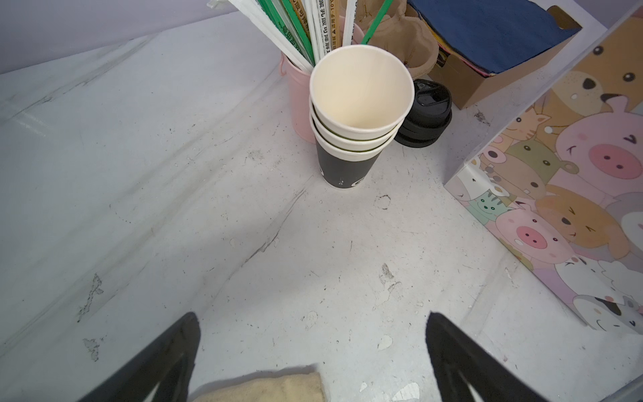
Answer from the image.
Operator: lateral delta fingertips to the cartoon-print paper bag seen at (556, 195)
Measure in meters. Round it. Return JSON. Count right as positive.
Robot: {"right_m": 0.22}
